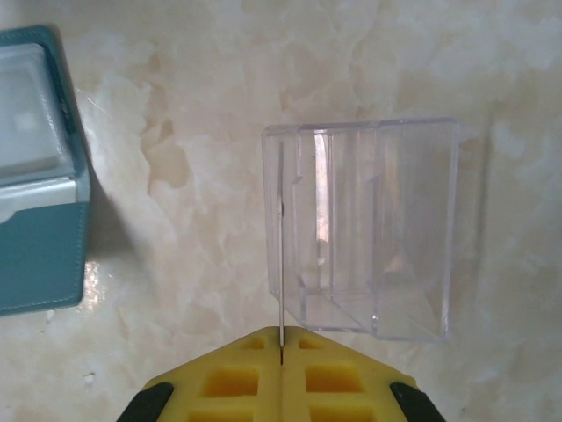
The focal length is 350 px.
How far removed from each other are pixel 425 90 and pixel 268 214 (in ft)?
0.39

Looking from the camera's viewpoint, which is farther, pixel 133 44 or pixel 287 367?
pixel 133 44

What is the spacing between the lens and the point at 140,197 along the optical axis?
20.9cm

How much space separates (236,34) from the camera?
0.628ft

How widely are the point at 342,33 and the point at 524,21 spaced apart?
10.2 cm

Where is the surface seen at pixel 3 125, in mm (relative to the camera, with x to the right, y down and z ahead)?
(-152, -49, 187)

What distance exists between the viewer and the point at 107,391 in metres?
0.23

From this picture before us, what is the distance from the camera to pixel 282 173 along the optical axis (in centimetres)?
20.5

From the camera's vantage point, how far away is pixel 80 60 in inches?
7.58

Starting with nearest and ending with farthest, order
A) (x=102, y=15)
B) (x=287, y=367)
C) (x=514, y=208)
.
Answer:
(x=287, y=367)
(x=102, y=15)
(x=514, y=208)

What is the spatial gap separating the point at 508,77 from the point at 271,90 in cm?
13.8

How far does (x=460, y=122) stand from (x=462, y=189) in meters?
0.04

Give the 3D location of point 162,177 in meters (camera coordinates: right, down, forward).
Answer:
(-0.071, -0.022, 0.206)

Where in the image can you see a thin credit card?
(280, 247)

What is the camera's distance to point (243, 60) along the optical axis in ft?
0.64

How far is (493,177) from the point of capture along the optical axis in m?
0.21

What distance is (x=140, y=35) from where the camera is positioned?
190mm

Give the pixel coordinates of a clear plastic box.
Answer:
[395, 229]

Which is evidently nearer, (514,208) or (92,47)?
(92,47)
